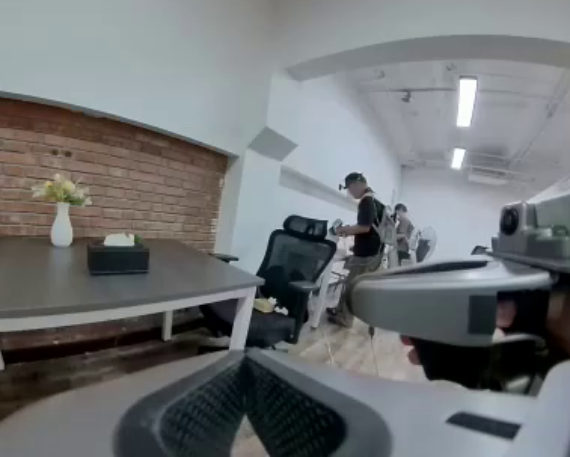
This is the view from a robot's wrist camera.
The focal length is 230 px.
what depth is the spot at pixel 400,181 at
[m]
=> Roughly 5.8 m
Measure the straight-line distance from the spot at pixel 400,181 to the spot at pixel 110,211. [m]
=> Roughly 6.3 m
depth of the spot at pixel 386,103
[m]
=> Roughly 3.5 m
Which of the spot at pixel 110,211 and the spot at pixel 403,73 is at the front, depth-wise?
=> The spot at pixel 110,211
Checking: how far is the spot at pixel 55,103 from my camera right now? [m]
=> Roughly 0.6 m
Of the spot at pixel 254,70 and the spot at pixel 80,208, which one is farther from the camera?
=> The spot at pixel 254,70
